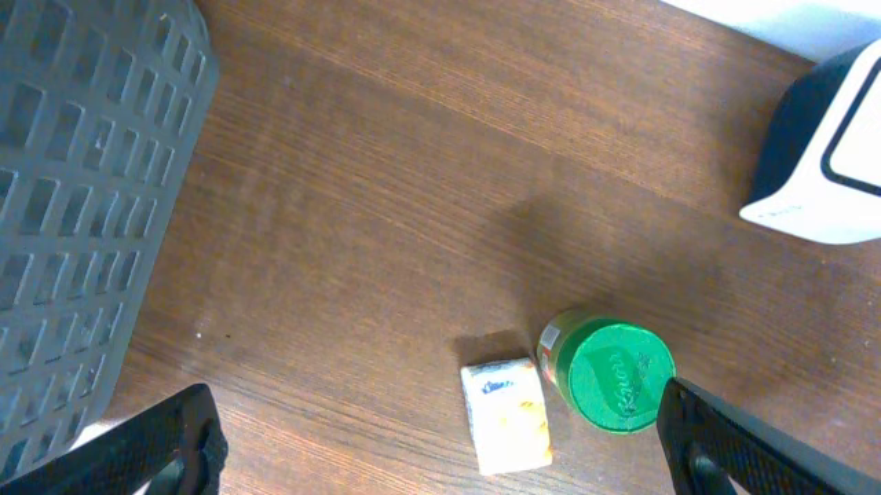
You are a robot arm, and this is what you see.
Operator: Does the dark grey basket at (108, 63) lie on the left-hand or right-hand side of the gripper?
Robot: Left for the dark grey basket at (108, 63).
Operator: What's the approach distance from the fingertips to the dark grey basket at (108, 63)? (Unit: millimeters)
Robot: Around 165 mm forward.
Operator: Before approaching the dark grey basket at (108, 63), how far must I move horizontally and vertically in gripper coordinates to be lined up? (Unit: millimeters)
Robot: It's 164 mm left and 58 mm up in the gripper's frame.
